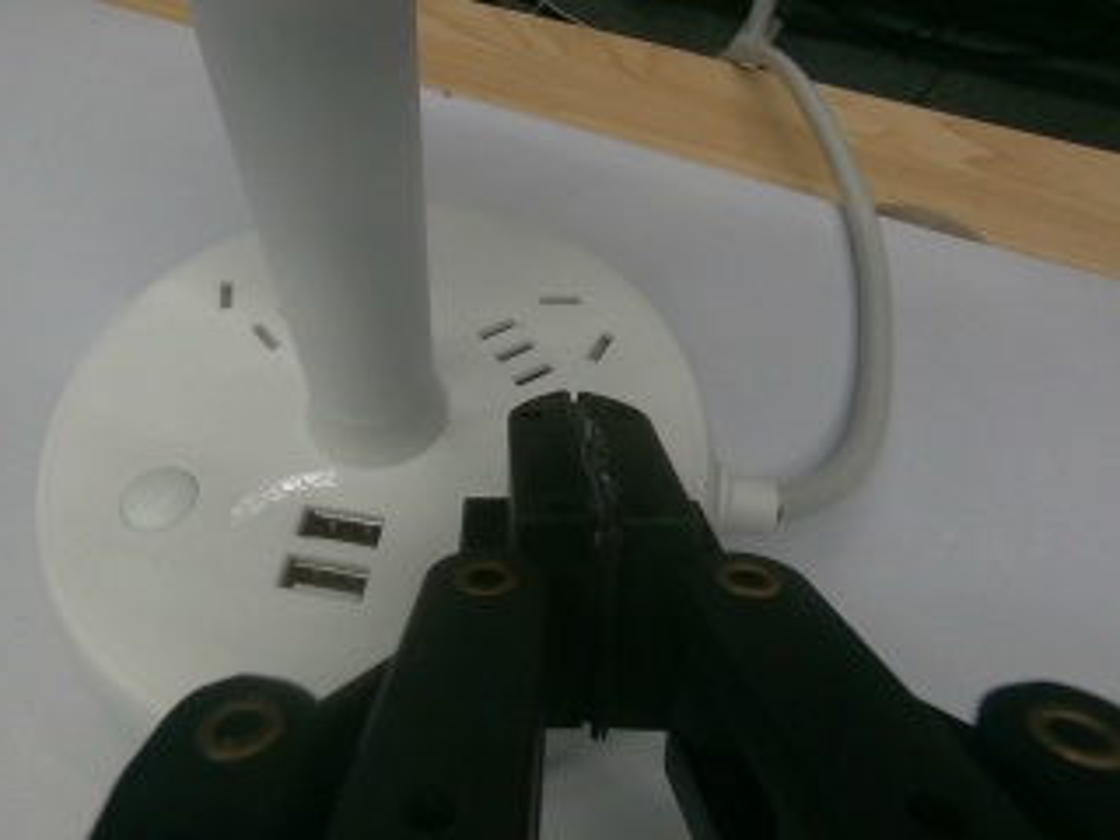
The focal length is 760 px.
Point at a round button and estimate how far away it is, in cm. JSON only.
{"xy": [155, 502], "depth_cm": 12.2}
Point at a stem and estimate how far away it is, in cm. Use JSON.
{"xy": [323, 211], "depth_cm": 8.9}
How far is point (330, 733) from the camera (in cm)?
6.1
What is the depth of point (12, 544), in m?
0.149
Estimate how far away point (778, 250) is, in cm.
20.4
